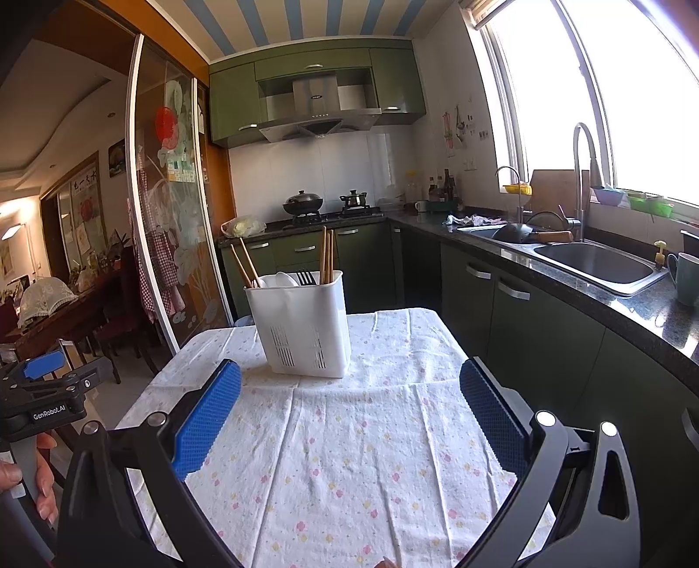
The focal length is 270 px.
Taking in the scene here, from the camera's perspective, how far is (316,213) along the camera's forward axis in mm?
2100

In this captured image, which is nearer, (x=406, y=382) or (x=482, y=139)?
(x=406, y=382)

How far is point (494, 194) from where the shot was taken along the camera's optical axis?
1390 mm

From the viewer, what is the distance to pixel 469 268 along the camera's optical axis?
808 millimetres

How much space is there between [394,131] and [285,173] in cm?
110.1

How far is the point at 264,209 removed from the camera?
232.4 centimetres

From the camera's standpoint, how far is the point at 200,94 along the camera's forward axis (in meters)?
1.48

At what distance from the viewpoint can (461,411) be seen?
29.9 centimetres

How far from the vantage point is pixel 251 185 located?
224.2 cm

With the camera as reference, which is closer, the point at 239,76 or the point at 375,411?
the point at 375,411

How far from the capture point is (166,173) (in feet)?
3.84

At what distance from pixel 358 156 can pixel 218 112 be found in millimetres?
1308

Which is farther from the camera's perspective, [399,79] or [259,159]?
[259,159]

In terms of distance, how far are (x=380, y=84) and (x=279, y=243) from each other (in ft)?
5.03

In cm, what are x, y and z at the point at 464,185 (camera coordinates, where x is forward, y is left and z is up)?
(170.7, -84.3, 74.2)

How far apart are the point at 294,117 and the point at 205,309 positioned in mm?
1512

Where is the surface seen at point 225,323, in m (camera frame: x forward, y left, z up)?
(1.879, 0.918, -0.260)

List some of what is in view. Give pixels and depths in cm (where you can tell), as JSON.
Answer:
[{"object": "white spoon", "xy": [284, 280]}, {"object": "sink", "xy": [599, 267]}, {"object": "black fork", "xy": [306, 276], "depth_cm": 41.8}]
